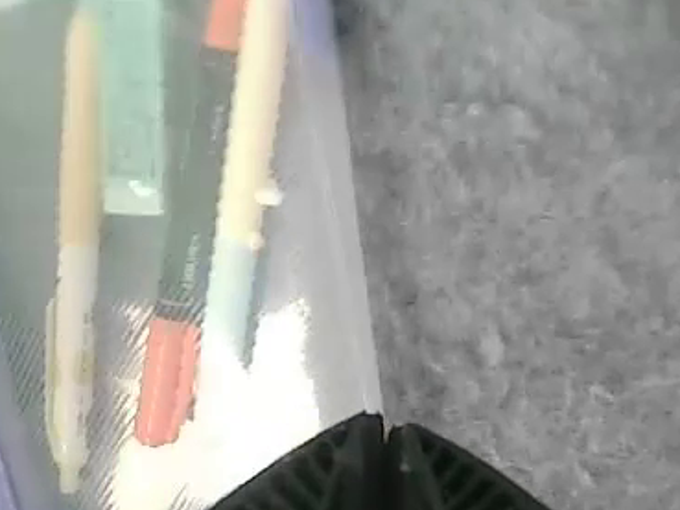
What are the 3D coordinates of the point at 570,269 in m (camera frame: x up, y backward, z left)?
(-0.004, -0.233, -0.066)

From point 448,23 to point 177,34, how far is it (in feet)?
0.241

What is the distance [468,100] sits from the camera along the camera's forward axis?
0.229 m

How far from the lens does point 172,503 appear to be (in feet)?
0.876

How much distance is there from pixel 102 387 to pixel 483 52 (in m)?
0.150

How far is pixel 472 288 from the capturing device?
23.9 cm

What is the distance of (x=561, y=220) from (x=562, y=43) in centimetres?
4.8

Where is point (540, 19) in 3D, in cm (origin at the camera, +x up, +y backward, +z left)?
(6.3, -22.2, -5.4)

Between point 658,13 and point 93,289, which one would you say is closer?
point 658,13

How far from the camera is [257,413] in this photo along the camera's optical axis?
25.6 cm

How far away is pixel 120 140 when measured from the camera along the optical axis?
0.246 metres

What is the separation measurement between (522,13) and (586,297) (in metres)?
0.081

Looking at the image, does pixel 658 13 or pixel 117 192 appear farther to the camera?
pixel 117 192

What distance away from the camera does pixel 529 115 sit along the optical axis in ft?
0.744

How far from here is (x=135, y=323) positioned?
0.256 metres

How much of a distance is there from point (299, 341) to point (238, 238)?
0.035 meters

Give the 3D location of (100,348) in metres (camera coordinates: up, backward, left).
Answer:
(-0.028, -0.260, 0.071)

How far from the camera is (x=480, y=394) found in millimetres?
244

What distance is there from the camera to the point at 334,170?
238mm

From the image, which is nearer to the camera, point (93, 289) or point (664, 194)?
point (664, 194)

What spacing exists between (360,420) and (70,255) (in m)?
0.152
